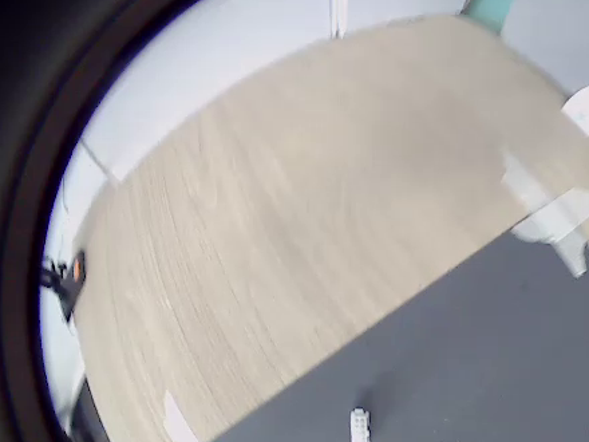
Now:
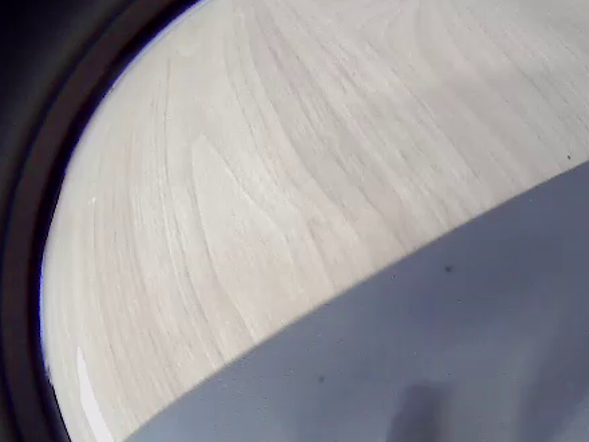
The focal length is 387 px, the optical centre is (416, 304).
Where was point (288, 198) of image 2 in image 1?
[304, 318]
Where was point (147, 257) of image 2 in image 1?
[235, 342]
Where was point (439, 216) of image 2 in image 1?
[363, 322]
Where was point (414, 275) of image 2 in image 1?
[356, 346]
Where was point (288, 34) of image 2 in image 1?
[281, 214]
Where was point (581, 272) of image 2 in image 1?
[425, 336]
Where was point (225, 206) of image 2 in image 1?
[276, 321]
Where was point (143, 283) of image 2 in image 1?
[234, 354]
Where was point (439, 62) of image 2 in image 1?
[359, 241]
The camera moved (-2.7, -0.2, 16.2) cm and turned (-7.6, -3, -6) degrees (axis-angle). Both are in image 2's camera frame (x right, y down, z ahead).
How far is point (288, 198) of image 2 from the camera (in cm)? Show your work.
Same point in image 1: (304, 318)
Lens distortion: too large to triangulate
Depth ~ 9.6 cm
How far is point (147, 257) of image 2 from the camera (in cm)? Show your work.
Same point in image 1: (235, 342)
Lens distortion: too large to triangulate
Depth ~ 9.3 cm
